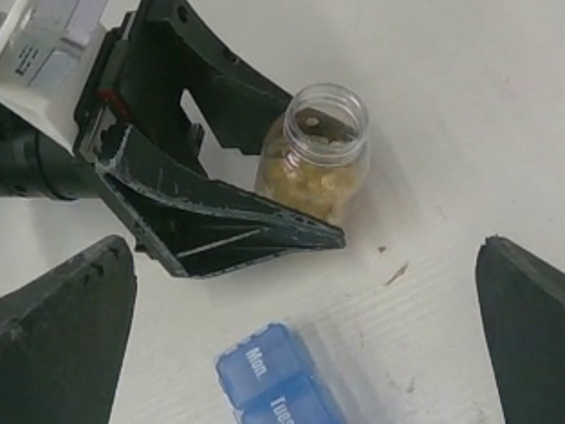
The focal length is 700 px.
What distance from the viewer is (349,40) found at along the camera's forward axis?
0.428 metres

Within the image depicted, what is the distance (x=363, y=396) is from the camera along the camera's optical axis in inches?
13.43

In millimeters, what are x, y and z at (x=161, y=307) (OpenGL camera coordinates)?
(-66, -52, -396)

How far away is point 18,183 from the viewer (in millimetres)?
339

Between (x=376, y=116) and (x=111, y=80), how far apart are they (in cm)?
16.5

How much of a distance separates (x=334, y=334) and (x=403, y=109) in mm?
133

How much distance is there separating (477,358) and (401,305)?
4.4 cm

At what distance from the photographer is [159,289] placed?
401mm

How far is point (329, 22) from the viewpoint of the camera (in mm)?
439

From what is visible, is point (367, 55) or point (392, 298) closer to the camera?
point (392, 298)

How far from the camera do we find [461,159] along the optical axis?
0.372 m

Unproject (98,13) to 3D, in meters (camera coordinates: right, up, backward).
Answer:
(-0.068, 0.073, -0.258)

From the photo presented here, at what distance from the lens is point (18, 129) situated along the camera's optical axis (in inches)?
12.96

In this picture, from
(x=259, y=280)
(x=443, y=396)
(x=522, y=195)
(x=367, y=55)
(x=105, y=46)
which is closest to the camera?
(x=105, y=46)

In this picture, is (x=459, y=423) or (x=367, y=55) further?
(x=367, y=55)

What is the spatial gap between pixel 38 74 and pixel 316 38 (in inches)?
8.65

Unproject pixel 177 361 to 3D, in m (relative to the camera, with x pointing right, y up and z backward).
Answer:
(-0.055, -0.079, -0.380)

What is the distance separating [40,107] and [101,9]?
0.043 m

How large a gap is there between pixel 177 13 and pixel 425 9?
17.1 cm

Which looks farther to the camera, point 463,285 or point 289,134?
point 463,285

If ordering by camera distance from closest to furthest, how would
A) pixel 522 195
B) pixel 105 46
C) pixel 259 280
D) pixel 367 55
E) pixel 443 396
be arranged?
1. pixel 105 46
2. pixel 443 396
3. pixel 522 195
4. pixel 259 280
5. pixel 367 55

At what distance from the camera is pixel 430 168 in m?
0.376

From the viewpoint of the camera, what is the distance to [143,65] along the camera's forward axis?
1.016ft
